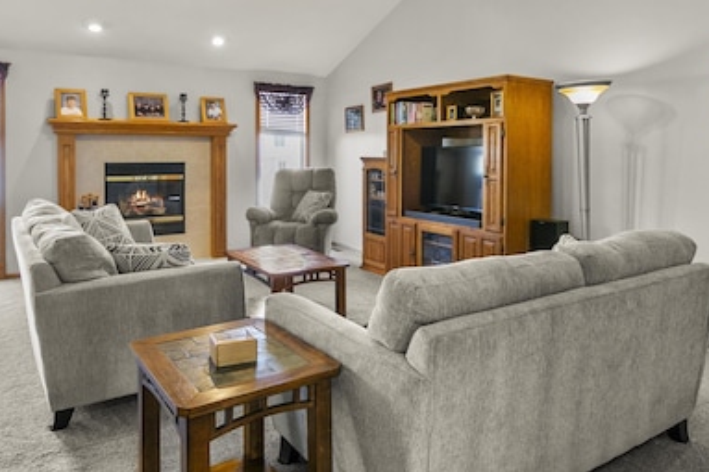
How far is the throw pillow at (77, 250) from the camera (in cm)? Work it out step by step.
Endpoints: (39, 253), (109, 253)
Actual size ≈ 33.6 cm
Size in pixels = 109 − 39 = 70 px
Focal length ≈ 550 px
Distance from the camera = focal length × actual size ÷ size in pixels = 550 × 33.6 ÷ 70 = 264.0 cm
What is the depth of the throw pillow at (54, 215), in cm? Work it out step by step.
Endpoints: (24, 229), (77, 221)
Actual size ≈ 35.8 cm
Size in pixels = √((77 − 24)² + (229 − 221)²) = 54 px
Distance from the camera = focal length × actual size ÷ size in pixels = 550 × 35.8 ÷ 54 = 364.6 cm
